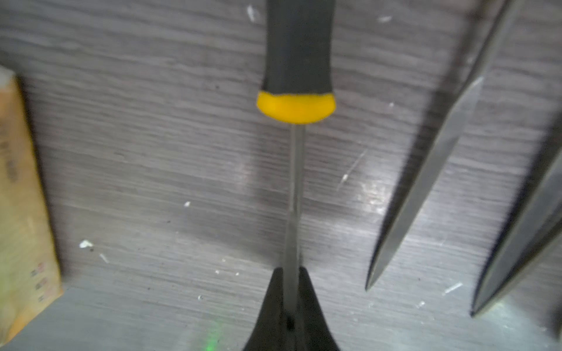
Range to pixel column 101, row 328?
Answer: The camera is 14.0 centimeters from pixel column 101, row 328.
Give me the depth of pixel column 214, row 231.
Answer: Approximately 9.1 centimeters.
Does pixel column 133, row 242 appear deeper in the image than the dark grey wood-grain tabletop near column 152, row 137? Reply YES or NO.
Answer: YES
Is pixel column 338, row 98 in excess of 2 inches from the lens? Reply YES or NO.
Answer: YES
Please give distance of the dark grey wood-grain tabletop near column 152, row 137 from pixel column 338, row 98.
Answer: approx 6.7 centimeters
